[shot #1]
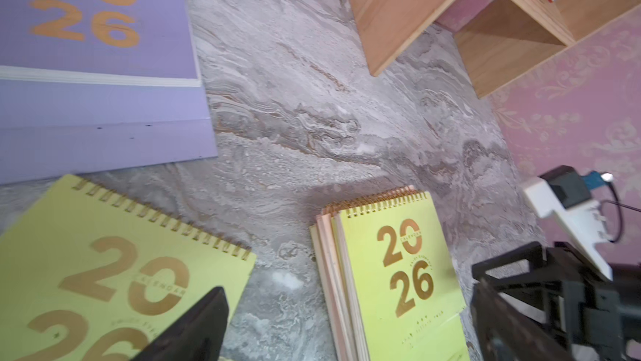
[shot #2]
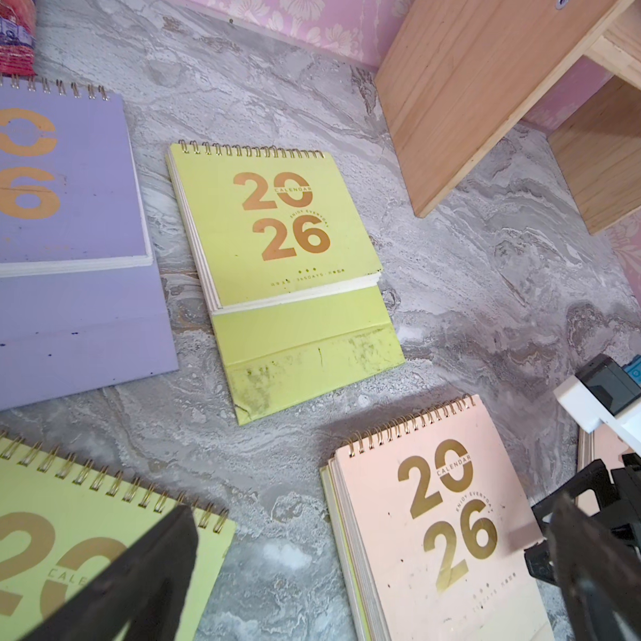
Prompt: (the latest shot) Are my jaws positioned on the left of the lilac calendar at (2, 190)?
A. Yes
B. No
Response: B.

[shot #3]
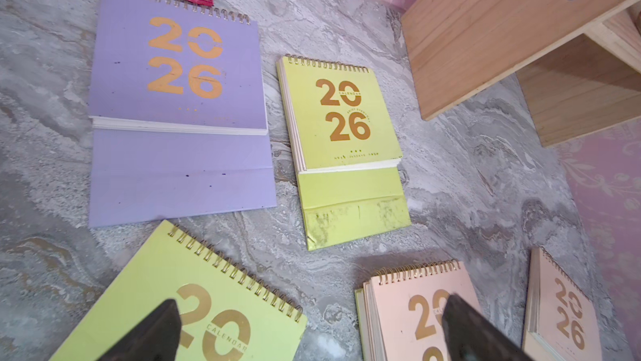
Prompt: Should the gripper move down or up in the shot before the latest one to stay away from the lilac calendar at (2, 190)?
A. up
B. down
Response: B.

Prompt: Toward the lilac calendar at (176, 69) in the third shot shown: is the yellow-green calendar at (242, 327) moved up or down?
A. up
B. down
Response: A.

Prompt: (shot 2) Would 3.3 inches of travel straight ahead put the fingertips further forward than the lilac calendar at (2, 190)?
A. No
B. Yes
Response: A.

